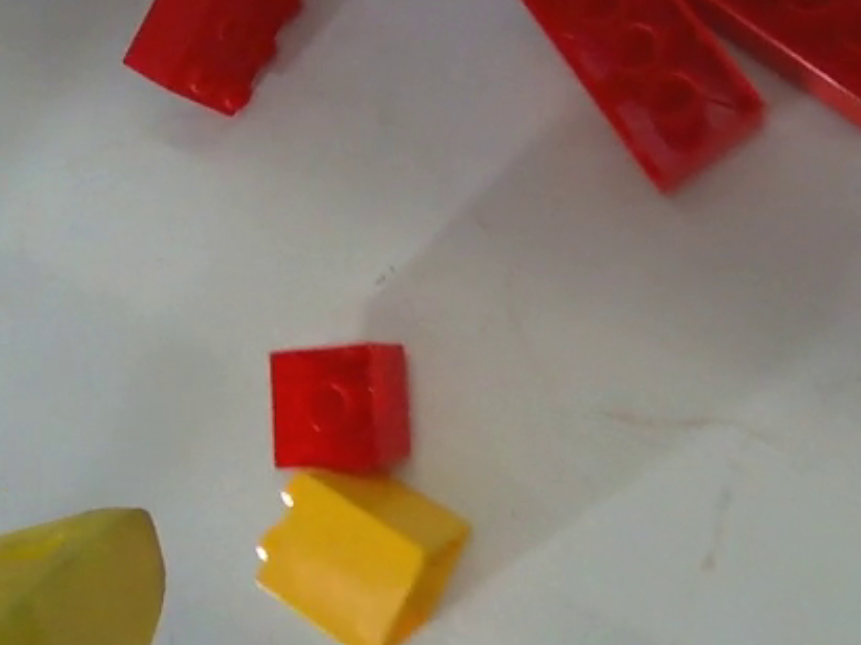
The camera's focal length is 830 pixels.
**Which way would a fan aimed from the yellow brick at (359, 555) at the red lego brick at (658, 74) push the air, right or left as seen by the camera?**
right

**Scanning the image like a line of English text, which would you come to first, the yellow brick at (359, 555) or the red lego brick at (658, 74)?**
the yellow brick

